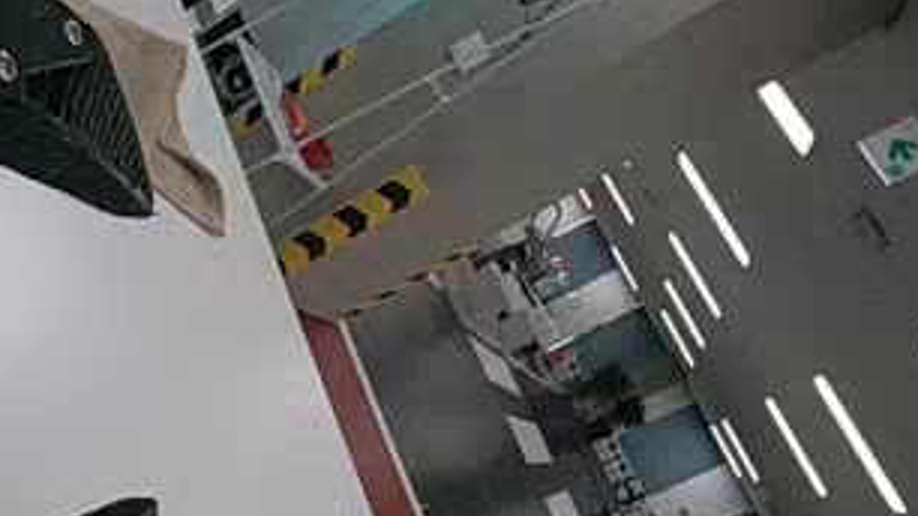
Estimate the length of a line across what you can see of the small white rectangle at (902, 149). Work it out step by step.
Physical size ≈ 21.2 cm
Opposite edges: (892, 128), (914, 173)
Size in pixels = √((914 − 892)² + (173 − 128)²) = 50 px
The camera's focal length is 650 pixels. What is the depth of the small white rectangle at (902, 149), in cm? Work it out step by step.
Depth = focal length × physical size ÷ size in pixels = 650 × 21.2 ÷ 50 = 275.6 cm
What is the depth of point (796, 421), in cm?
703.3
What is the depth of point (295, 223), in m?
2.51
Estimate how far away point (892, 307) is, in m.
3.78
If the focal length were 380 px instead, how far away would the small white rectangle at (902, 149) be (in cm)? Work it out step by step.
Depth = focal length × physical size ÷ size in pixels = 380 × 21.2 ÷ 50 = 161.1 cm
